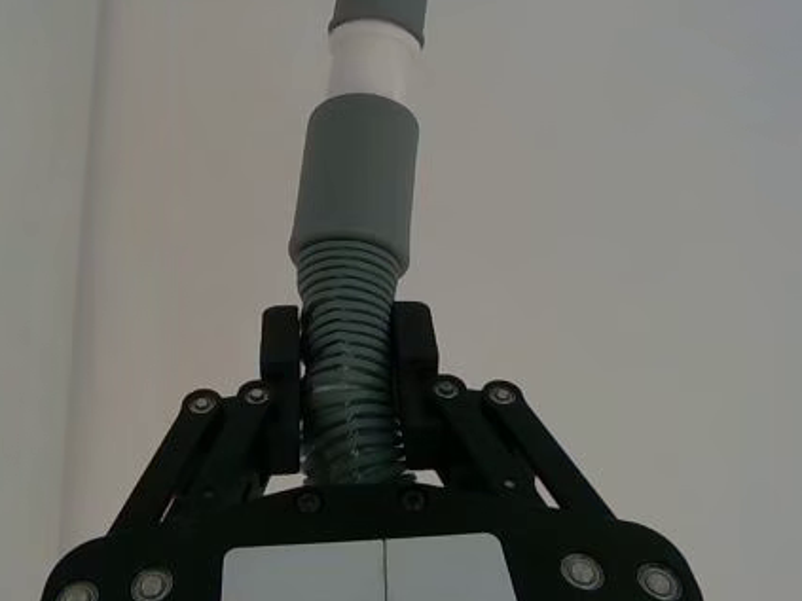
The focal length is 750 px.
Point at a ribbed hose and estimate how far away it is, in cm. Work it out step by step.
Position in the image: (346, 277)
Edge pixels: (308, 362), (390, 361)
Apparent size = √((390 - 308)² + (362 - 361)²) = 82 px
Physical size ≈ 1.8 cm
Depth = focal length · physical size / apparent size = 750 · 1.8 / 82 = 16.5 cm
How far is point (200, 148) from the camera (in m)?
0.531
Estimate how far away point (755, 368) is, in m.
0.439
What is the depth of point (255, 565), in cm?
10.7
